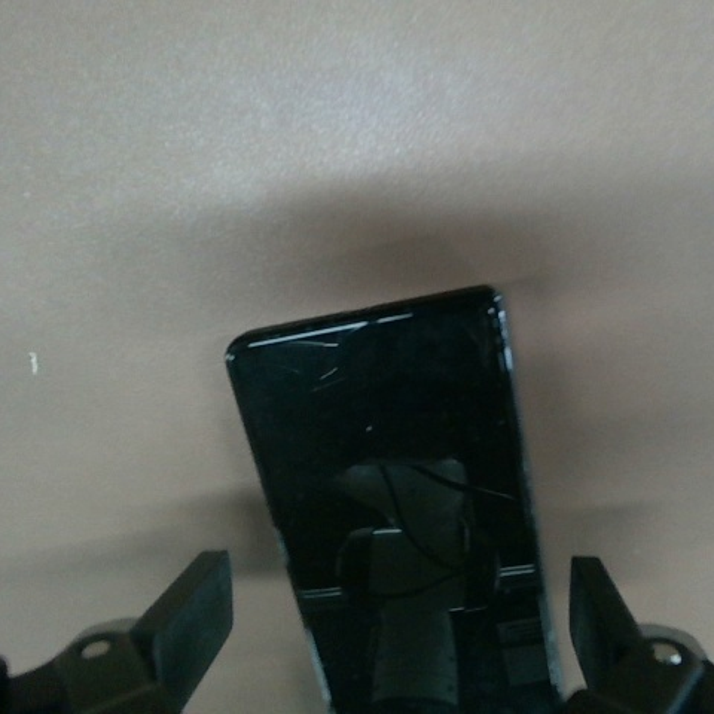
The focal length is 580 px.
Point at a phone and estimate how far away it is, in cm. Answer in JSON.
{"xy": [378, 409], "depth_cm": 14.6}
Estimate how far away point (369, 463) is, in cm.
14.9
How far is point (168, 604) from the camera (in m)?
0.12
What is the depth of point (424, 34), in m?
0.13
